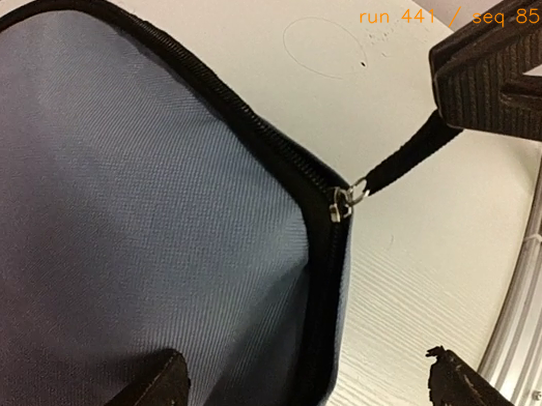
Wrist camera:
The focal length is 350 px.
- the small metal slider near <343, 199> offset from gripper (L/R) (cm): right 0.9
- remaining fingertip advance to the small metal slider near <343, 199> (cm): 3.8
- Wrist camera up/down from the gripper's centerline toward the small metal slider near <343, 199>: up
